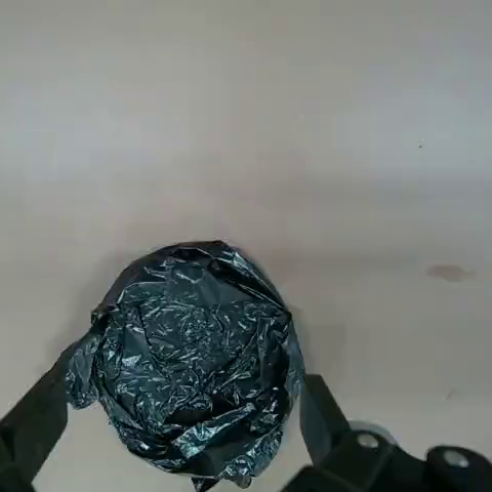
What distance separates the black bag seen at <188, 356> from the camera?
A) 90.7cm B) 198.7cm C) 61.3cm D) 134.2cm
C)

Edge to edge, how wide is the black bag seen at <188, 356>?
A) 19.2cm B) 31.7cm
B)

